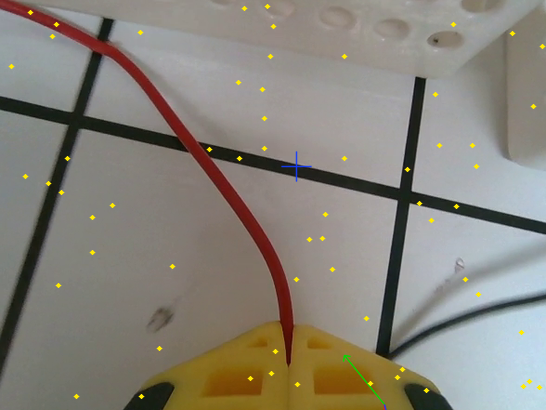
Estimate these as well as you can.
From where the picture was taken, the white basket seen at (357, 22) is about 0.094 m away.
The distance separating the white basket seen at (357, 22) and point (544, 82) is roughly 0.055 m.
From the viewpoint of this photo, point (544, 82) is 0.099 m away.
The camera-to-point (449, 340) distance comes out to 0.106 m.
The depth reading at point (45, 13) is 0.111 m.
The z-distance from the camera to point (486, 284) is 0.110 m.
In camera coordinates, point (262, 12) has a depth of 0.099 m.
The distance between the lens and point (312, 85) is 0.115 m.
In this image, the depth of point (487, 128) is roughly 0.118 m.
